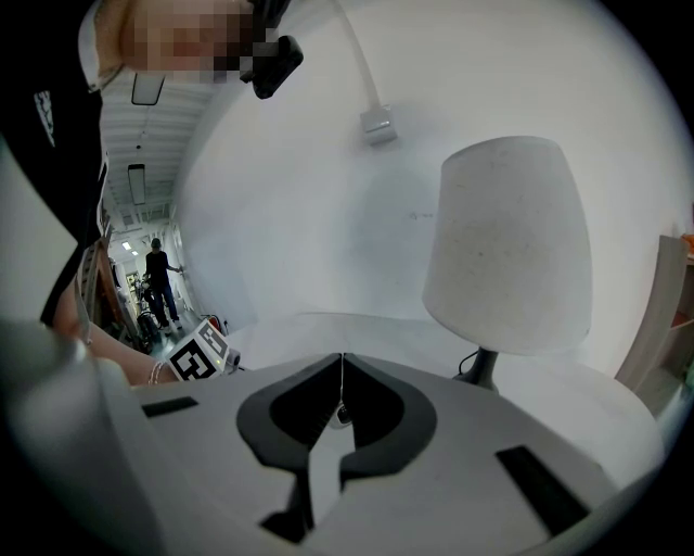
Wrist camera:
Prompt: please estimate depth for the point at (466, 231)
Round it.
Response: Roughly 5in from the viewpoint.

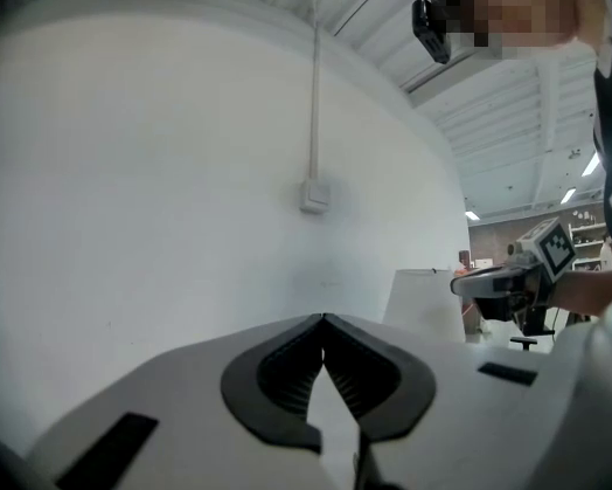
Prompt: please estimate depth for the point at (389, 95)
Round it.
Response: Roughly 36in from the viewpoint.

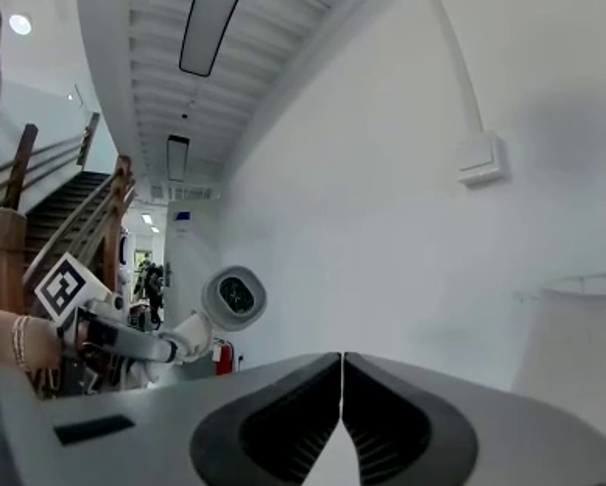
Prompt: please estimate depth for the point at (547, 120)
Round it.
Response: Roughly 10in from the viewpoint.

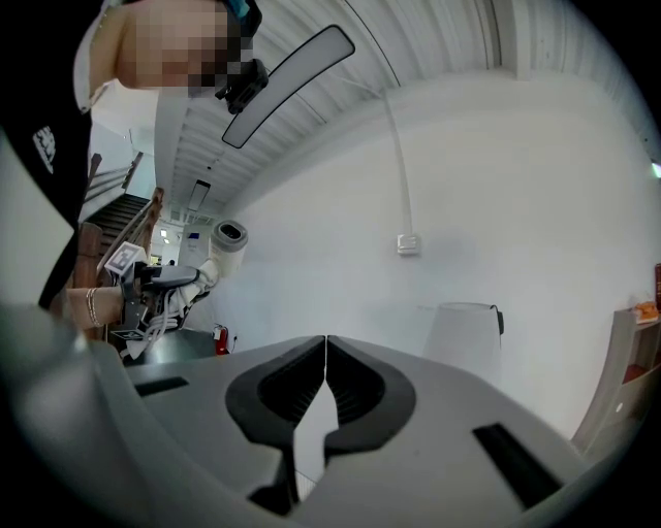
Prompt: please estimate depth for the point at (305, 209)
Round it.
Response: Roughly 46in from the viewpoint.

